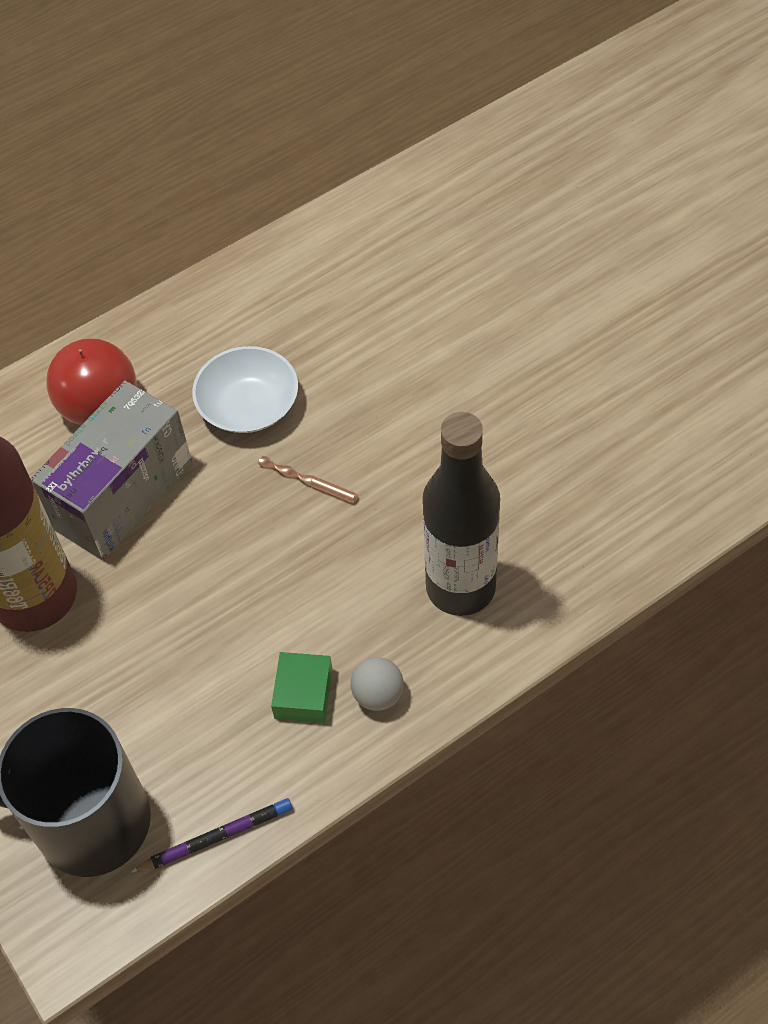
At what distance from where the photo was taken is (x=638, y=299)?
138.2 cm

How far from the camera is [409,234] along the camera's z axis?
1.44m

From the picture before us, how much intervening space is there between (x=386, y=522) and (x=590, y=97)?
0.57 m

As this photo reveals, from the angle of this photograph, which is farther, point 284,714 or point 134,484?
point 134,484

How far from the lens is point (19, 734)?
1.05 metres

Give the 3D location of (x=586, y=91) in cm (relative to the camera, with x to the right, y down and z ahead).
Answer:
(21.7, -45.0, 153.6)

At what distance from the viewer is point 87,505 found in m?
1.19

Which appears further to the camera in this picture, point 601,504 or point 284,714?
point 601,504

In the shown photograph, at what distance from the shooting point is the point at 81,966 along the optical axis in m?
1.07

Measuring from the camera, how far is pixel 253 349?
1337 millimetres

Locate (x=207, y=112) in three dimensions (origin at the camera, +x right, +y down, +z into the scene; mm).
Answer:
(-326, -738, 2653)

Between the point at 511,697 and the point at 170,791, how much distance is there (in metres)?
0.28

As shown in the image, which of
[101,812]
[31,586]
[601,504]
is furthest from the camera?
[601,504]

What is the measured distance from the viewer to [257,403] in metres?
1.33

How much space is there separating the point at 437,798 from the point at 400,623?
0.79 m

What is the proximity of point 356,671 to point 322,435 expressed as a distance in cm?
26.0

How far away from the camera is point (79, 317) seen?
2.41 metres
